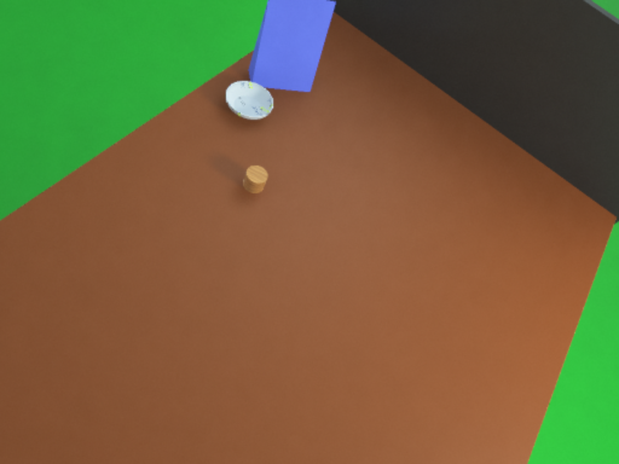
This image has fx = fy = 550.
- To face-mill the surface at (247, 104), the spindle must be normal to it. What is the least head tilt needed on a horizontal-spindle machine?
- 90 degrees
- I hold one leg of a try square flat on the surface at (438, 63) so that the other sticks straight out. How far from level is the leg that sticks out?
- 0 degrees
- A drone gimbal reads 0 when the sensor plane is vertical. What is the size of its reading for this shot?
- 53 degrees
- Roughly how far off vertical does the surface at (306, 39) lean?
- 14 degrees
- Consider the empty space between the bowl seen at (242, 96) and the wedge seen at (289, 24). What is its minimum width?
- 20 millimetres
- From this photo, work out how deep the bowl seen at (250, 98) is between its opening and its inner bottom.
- 21 millimetres
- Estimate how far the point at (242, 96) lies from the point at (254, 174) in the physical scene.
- 225 millimetres
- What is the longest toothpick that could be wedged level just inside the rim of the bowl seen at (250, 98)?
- 95 millimetres
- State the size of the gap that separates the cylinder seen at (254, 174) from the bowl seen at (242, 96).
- 126 millimetres
